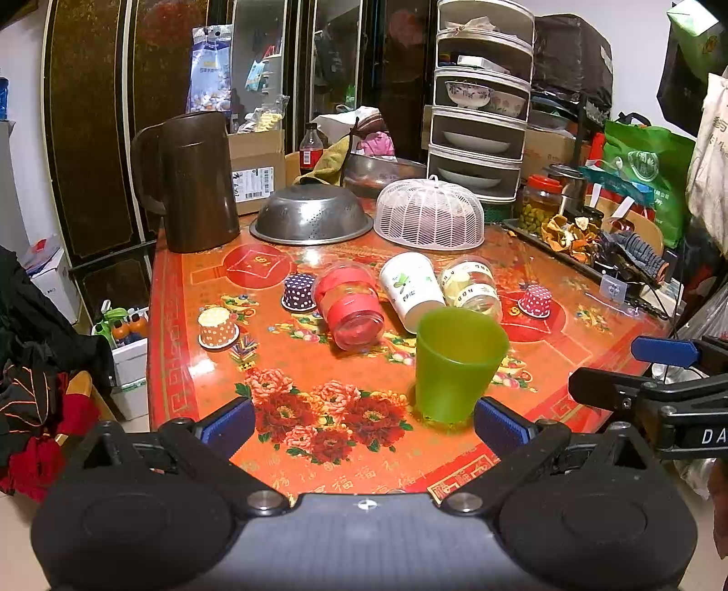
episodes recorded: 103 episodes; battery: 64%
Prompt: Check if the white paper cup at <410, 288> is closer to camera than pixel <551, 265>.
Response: yes

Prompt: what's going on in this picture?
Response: a black gripper is facing a table with a floral cover that holds cups, little paper baking cups, an upside-down metal bowl and a big pitcher, with shelves and clutter behind.

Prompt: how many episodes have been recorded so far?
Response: 103 episodes have been recorded.

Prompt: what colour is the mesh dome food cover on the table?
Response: it's white.

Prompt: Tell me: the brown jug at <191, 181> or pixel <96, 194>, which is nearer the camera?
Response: brown jug at <191, 181>

